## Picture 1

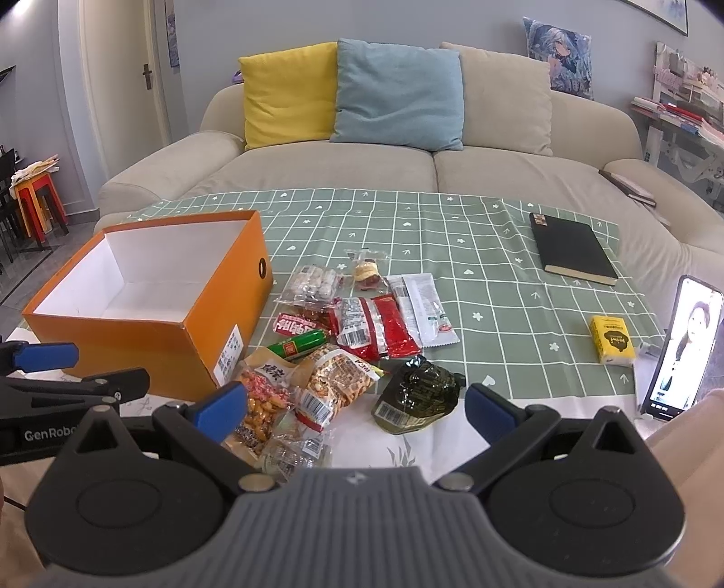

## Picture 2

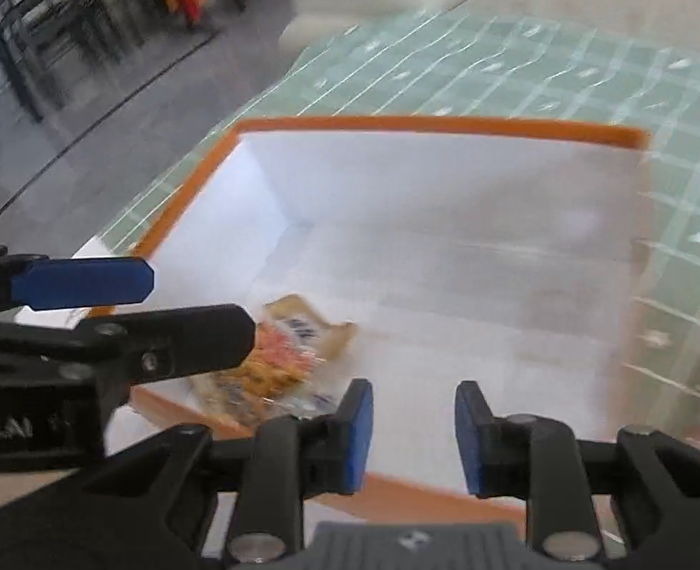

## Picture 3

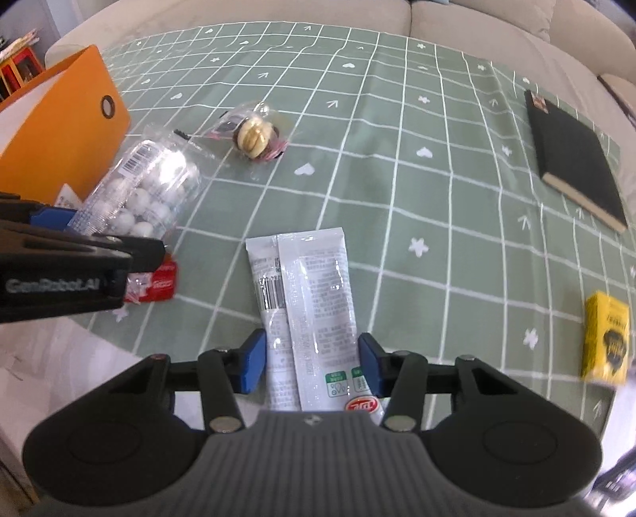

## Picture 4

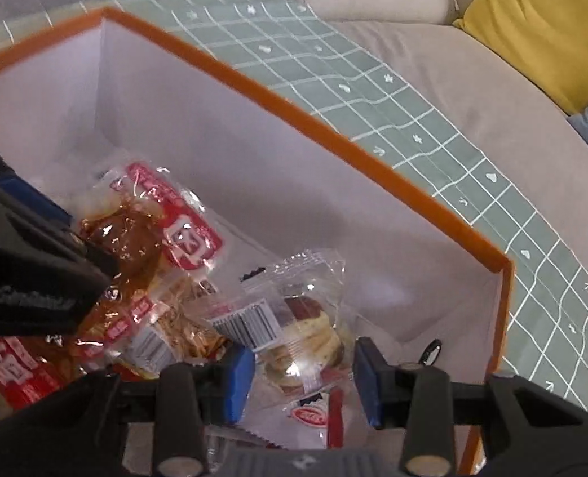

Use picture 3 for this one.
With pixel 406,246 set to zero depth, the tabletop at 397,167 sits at 3.0 centimetres.
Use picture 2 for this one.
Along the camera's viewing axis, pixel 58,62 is 296.9 centimetres out.
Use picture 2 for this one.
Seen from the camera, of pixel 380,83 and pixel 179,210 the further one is pixel 380,83.
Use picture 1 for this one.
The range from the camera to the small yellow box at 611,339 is 34.0 centimetres.
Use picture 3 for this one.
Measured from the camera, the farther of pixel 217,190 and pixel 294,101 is pixel 294,101.
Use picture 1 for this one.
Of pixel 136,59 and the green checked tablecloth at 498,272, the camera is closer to the green checked tablecloth at 498,272.
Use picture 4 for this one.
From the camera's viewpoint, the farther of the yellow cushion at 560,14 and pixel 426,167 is the yellow cushion at 560,14.
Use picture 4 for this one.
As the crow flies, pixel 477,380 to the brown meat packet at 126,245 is 16.7 centimetres.
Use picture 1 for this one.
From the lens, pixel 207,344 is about 28.5 centimetres away.
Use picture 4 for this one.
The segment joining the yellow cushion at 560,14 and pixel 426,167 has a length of 66.8 centimetres.
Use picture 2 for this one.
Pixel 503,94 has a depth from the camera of 51.2 centimetres.
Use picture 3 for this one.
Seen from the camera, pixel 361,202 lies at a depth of 21.1 centimetres.
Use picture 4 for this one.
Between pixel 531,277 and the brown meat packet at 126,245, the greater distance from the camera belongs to pixel 531,277.
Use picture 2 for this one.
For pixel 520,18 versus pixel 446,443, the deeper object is pixel 520,18.
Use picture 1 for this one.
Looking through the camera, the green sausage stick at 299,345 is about 36.1 centimetres away.
